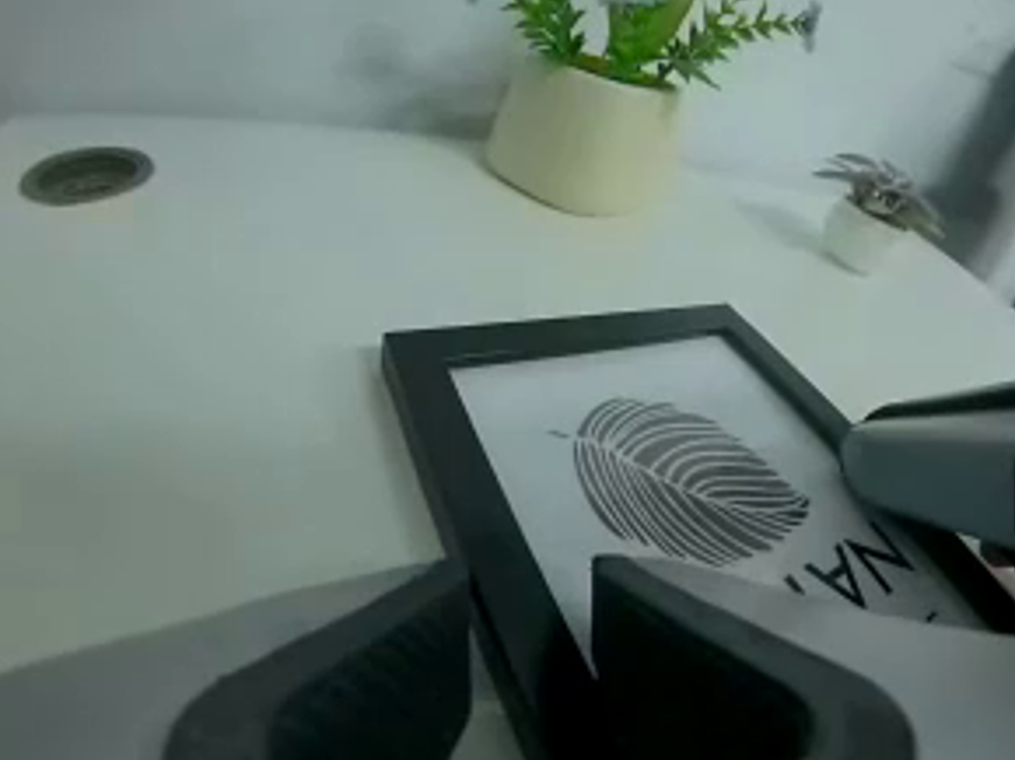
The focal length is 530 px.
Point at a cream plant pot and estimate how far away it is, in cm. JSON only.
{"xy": [582, 141], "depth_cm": 28.7}
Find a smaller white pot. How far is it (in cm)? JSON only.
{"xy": [862, 243], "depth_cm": 33.2}
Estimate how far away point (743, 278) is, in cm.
29.4
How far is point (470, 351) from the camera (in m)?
0.163
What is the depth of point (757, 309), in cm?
26.7
